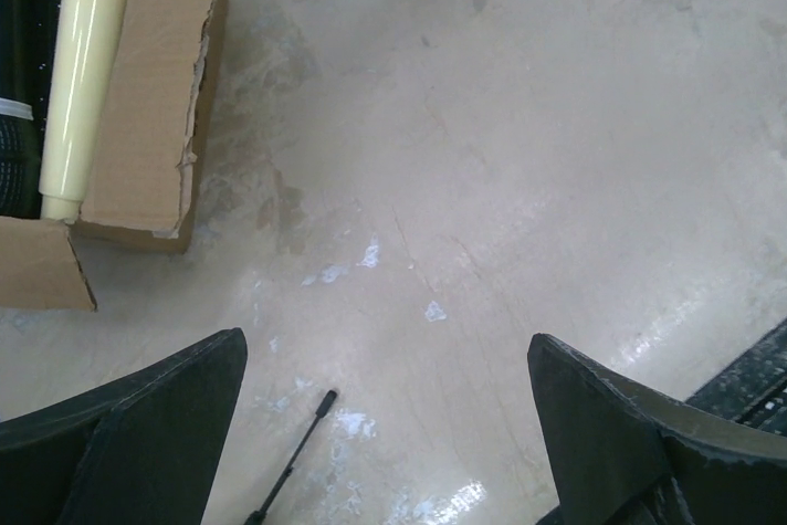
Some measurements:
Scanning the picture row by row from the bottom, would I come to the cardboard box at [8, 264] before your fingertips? No.
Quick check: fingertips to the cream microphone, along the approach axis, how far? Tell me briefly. 19.7 cm from the fingertips.
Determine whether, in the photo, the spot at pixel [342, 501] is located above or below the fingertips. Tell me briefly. In the photo, the spot at pixel [342, 501] is below the fingertips.
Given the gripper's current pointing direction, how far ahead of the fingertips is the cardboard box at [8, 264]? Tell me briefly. About 10.3 cm, forward only.
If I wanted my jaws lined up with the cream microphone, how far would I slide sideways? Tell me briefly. For the cream microphone: 19.2 cm left.
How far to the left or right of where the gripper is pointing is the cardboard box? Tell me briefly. 22.8 cm left, approximately.
